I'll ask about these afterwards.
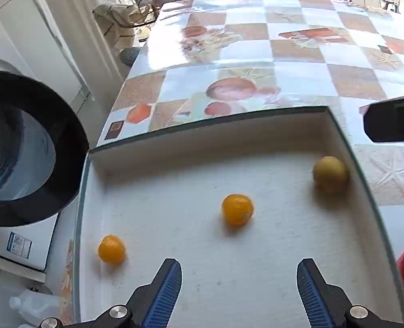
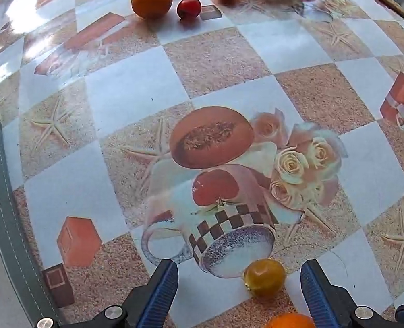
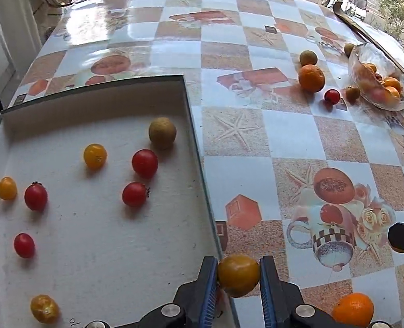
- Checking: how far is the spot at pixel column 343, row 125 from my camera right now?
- Approx. 27.4 centimeters
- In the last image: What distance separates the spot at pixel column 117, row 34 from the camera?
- Approx. 32.4 centimeters
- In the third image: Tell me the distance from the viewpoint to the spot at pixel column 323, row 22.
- Approx. 42.1 centimeters
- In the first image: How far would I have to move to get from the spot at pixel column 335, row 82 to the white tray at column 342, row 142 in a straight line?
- Approx. 12.0 centimeters
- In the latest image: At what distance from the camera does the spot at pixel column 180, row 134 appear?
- Approx. 23.9 centimeters
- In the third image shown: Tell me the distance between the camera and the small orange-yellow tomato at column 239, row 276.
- Approx. 10.5 centimeters
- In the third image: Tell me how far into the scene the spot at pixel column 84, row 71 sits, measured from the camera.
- Approx. 28.1 centimeters
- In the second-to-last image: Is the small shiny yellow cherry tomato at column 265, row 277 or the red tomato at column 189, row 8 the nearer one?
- The small shiny yellow cherry tomato
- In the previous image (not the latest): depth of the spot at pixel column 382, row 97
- Approx. 17.4 centimeters
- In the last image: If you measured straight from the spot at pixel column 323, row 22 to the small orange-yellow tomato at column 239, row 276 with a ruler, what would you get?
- Approx. 53.1 centimeters
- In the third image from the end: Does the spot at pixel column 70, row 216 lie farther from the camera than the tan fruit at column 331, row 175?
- Yes
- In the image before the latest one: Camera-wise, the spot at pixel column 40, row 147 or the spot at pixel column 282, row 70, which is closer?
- The spot at pixel column 40, row 147
